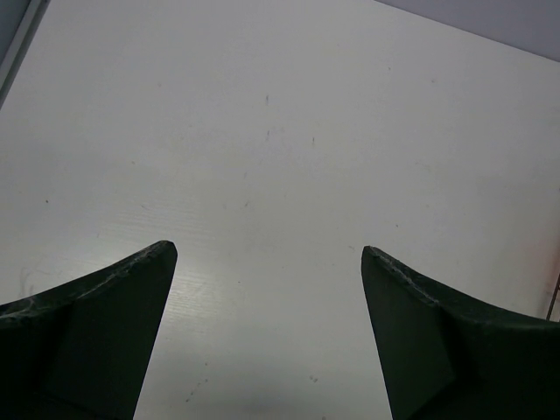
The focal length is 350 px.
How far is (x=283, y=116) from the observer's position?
467mm

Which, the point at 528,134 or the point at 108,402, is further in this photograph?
the point at 528,134

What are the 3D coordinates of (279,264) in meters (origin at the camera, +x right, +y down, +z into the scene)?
(-0.001, 0.060, 0.402)

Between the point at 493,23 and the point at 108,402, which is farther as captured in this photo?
the point at 493,23

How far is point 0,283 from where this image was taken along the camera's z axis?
1.073 feet

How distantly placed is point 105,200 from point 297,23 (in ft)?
1.270

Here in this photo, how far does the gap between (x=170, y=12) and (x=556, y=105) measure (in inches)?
27.02

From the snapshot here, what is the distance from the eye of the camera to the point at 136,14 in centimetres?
46.0

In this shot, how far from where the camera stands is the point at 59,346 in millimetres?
75

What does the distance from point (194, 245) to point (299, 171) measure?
0.537ft

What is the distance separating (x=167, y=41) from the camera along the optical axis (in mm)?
459

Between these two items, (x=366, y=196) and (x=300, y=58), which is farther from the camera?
(x=300, y=58)

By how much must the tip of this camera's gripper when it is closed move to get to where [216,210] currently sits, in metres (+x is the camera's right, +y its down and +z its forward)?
(-0.068, -0.020, 0.254)

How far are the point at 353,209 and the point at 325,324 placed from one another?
0.492 feet

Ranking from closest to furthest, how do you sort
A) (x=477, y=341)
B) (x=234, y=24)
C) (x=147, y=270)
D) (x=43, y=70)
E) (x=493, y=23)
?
(x=477, y=341), (x=147, y=270), (x=43, y=70), (x=234, y=24), (x=493, y=23)

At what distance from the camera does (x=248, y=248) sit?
39.9 centimetres

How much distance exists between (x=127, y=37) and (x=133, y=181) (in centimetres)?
20.6

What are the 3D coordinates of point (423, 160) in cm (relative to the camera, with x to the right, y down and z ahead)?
(21.3, -7.8, 50.6)

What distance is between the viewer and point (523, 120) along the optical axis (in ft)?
1.941

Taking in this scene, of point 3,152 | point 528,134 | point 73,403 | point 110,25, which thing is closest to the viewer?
point 73,403

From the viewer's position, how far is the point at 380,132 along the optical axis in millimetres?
502

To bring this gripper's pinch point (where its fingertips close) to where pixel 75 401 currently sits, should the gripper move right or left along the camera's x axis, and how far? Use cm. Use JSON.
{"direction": "left", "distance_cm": 4.3}

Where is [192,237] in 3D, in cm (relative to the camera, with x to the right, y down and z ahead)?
(-9.9, 2.7, 38.6)

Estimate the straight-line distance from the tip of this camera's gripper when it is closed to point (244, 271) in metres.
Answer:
0.247

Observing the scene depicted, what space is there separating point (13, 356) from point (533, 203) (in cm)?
65.2

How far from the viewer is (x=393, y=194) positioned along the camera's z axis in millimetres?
473

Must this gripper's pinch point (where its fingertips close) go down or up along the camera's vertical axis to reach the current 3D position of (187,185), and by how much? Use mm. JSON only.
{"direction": "up", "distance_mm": 50}
